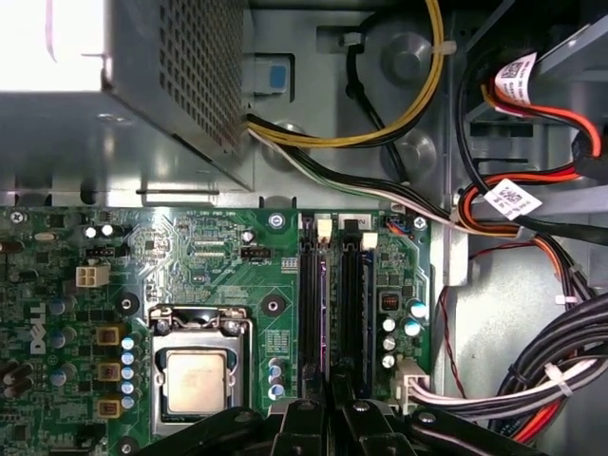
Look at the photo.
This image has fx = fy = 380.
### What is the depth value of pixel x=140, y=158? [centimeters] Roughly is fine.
10 cm

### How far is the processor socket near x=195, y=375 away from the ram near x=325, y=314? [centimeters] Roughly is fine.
7 cm

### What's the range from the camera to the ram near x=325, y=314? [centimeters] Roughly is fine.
17 cm

